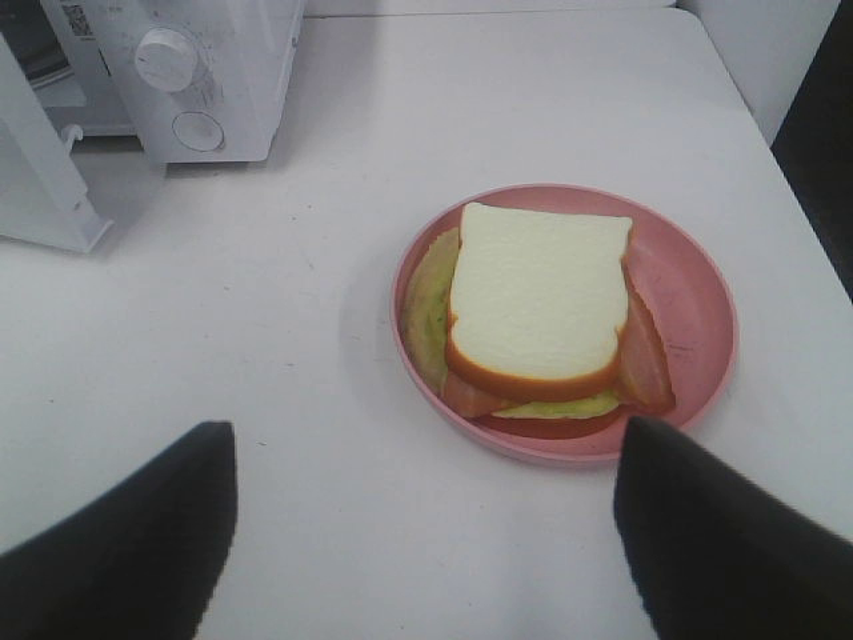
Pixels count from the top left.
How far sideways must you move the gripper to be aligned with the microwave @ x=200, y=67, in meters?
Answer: left: 0.145
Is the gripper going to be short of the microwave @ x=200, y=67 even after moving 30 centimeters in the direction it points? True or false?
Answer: True.
